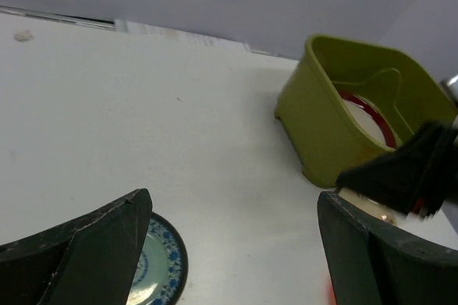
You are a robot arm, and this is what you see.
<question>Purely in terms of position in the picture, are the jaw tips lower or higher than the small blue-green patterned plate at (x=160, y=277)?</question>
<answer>Higher</answer>
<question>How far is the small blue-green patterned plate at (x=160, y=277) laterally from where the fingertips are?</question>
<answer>Left 0.101 meters</answer>
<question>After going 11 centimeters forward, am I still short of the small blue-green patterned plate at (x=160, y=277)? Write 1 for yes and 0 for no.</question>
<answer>0</answer>
